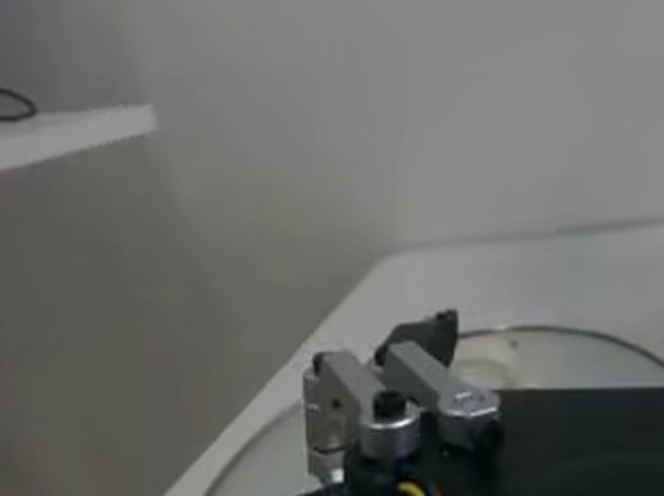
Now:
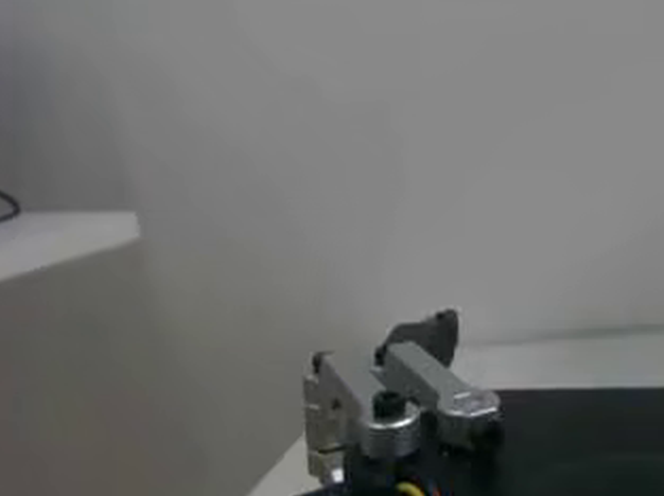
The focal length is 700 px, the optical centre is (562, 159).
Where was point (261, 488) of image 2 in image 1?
[287, 366]
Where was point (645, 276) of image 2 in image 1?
[653, 172]
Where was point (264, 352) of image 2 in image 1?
[281, 253]
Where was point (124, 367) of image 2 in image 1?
[146, 270]
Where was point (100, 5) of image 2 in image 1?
out of view
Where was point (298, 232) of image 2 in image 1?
[309, 134]
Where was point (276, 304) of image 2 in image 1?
[291, 206]
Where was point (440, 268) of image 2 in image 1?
[450, 167]
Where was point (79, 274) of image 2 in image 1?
[96, 180]
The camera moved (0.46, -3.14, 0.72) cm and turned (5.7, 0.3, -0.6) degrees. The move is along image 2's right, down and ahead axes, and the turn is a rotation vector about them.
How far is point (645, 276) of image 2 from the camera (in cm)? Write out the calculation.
Same point in image 1: (653, 172)
Lens distortion: small
With the camera's turn undone = (653, 172) rotated by (-5.7, -0.3, 0.6) degrees = (649, 243)
Parallax in y = 243 - 276 = -33 px
Pixels from centre = 243 - 159 = 84 px
Depth = (focal length * move down - pixels from centre * move ahead) / parallax = (700 * (-3.14) - 84 * 0.72) / (-33) = (-2198 - 60.48) / (-33) = -2258.48 / (-33) = 68.4 cm
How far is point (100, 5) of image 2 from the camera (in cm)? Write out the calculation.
Same point in image 1: out of view, so can't triangulate
Estimated depth ~ 71.4 cm
